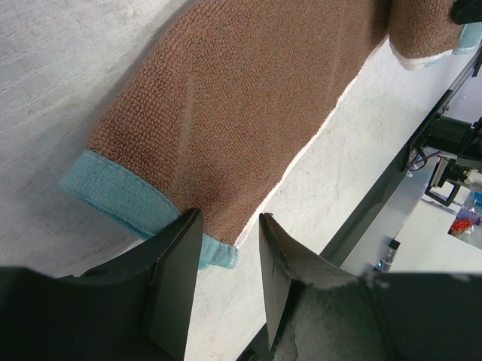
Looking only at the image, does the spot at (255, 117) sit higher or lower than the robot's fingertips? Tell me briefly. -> In the image, the spot at (255, 117) appears higher than the robot's fingertips.
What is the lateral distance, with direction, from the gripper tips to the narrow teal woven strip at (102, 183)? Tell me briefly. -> From here, 1.7 inches left.
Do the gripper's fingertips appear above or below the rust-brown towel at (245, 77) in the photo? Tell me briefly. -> The gripper's fingertips appear below the rust-brown towel at (245, 77) in the photo.
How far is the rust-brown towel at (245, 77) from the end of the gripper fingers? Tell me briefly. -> 2.7 inches away.
